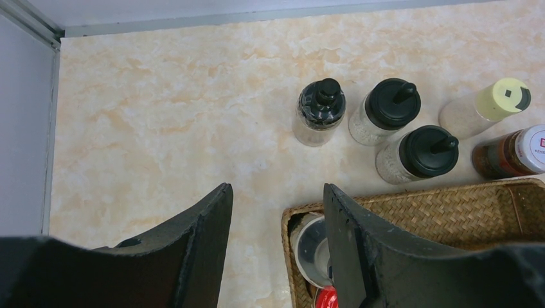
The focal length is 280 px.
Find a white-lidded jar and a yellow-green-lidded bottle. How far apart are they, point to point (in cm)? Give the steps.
White-lidded jar: pixel (513, 151), depth ≈ 35.6 cm
Yellow-green-lidded bottle: pixel (495, 102), depth ≈ 34.2 cm
Gap in the image plane ≈ 7.0 cm
Depth gap = 35.6 − 34.2 = 1.4 cm
Straight-line distance = √(gap in the image plane² + depth gap²) = √(7.0² + 1.4²) = 7.1 cm
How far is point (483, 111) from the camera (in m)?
0.363
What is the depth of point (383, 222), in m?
0.092
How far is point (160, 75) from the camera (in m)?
0.466
